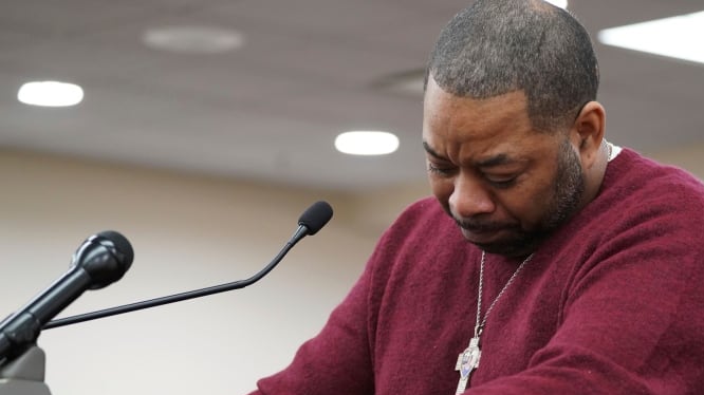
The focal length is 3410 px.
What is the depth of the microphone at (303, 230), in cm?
313.8
